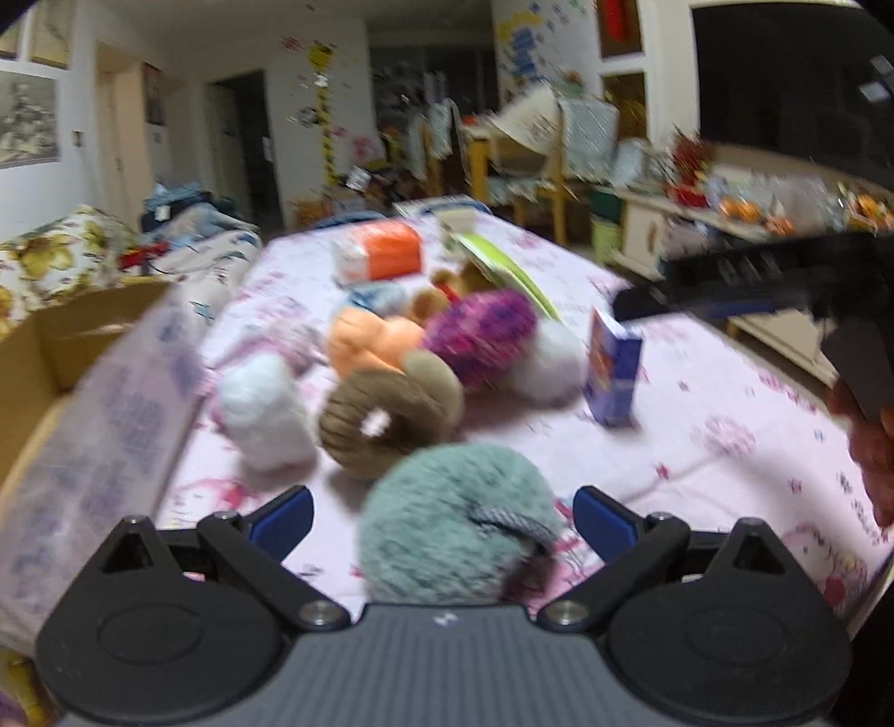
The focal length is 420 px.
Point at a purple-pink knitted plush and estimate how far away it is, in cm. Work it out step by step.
Pixel: (480, 330)
Endpoints: (455, 299), (512, 365)
Span in pixels = sqrt((512 - 455)^2 + (365 - 299)^2) = 87 px
Physical span ≈ 5.7 cm
Distance from the camera = focal length * physical span / span in pixels = 420 * 5.7 / 87 = 27.5 cm
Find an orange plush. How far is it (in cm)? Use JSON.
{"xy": [369, 341], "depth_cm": 28.7}
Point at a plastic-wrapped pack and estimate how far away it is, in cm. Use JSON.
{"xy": [106, 437], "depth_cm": 17.0}
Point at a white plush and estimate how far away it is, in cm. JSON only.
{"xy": [262, 414], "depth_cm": 21.7}
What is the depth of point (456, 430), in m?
0.28
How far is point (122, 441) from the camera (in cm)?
18.7
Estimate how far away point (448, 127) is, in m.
1.82
